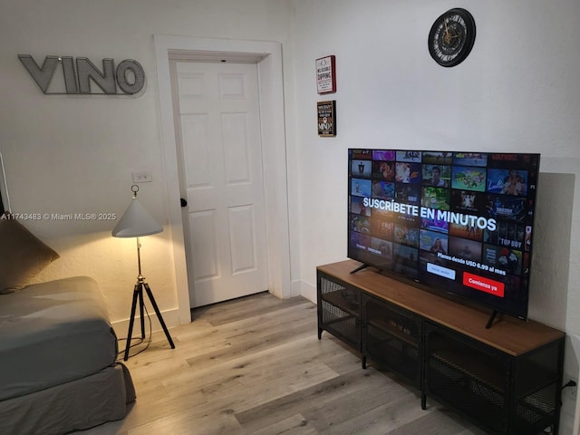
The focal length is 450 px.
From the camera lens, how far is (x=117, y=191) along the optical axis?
3.24 meters

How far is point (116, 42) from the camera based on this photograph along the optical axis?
311cm

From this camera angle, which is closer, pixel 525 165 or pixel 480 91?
pixel 525 165

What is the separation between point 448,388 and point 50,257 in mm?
2551

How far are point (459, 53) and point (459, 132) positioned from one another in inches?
16.2

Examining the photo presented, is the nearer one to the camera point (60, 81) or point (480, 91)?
point (480, 91)

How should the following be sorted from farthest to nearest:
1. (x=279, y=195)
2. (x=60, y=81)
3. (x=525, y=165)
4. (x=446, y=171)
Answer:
(x=279, y=195), (x=60, y=81), (x=446, y=171), (x=525, y=165)

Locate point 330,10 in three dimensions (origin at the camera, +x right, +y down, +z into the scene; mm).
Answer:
(297, -1526, 3283)

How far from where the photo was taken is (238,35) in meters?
3.52

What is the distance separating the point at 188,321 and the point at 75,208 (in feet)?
4.06

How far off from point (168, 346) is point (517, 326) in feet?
7.57

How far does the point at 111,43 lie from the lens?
3090 mm

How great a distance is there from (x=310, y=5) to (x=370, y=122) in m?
1.18

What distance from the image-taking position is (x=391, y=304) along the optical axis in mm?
2500

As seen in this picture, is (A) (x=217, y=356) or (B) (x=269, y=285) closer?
(A) (x=217, y=356)

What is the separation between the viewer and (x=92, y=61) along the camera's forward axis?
10.0 feet

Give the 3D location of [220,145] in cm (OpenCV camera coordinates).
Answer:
(-59, -61, 378)

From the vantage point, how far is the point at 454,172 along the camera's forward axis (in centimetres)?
223

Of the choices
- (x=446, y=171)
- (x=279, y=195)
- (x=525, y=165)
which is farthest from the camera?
(x=279, y=195)

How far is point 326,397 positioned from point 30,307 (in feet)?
5.63

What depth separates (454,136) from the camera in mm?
2457

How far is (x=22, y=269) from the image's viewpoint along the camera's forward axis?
9.07 ft

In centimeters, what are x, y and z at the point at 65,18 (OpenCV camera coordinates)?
(-149, -132, 295)
